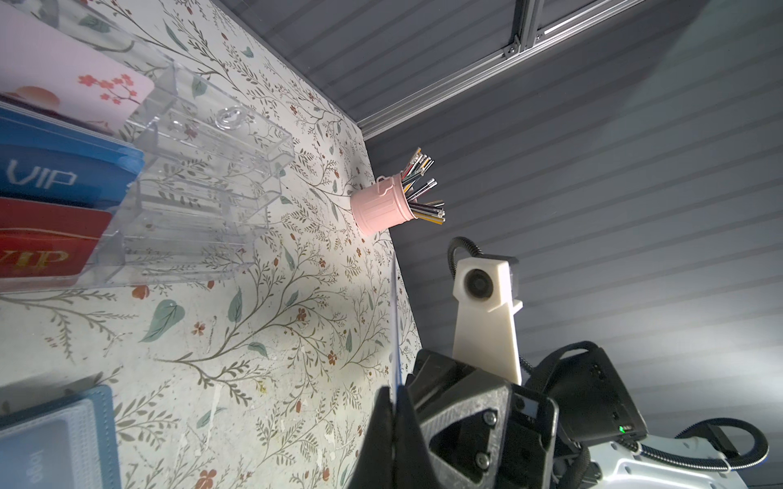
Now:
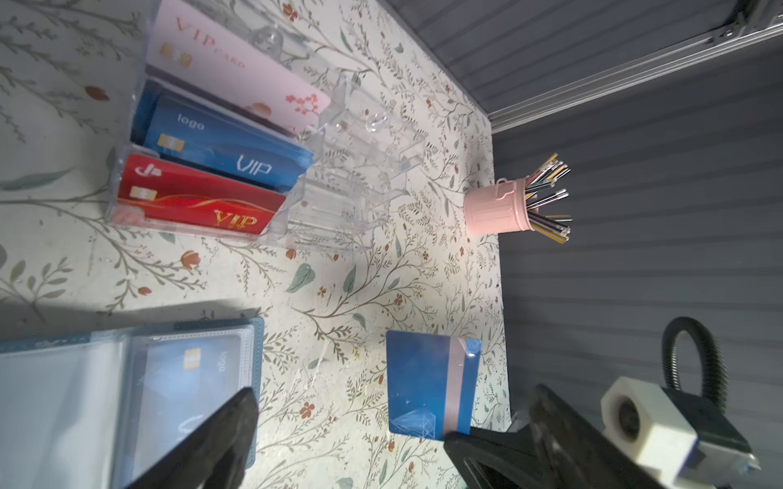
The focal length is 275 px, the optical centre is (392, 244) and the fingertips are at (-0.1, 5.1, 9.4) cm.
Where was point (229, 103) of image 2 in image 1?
out of view
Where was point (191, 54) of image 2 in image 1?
out of view
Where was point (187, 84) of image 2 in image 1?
out of view
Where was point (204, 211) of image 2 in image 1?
out of view
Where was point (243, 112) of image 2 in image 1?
[9, 100]
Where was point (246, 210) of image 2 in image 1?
[43, 241]
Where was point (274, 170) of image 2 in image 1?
[82, 181]
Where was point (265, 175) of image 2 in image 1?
[67, 187]
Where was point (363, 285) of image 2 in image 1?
[255, 308]
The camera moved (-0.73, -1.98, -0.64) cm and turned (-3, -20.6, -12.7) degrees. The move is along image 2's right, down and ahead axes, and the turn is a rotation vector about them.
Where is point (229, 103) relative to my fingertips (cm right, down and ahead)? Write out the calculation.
Same point in image 1: out of view, so can't triangulate
Depth by eye ≈ 16.4 cm
Right of the camera ≈ -9.7 cm
Down from the camera ≈ -7.9 cm
Offset = (right, down, depth) - fingertips = (-9.7, -7.9, 16.4) - (-0.1, 5.1, 9.4) = (-9.6, -13.0, 7.0) cm
Between the fingers? no
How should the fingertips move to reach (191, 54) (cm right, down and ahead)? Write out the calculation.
Same point in image 1: out of view, so can't triangulate
Depth by eye ≈ 13.6 cm
Right of the camera ≈ -10.0 cm
Down from the camera ≈ -8.8 cm
Offset = (right, down, depth) - fingertips = (-10.0, -8.8, 13.6) - (-0.1, 5.1, 9.4) = (-9.9, -13.9, 4.2) cm
Between the fingers? no
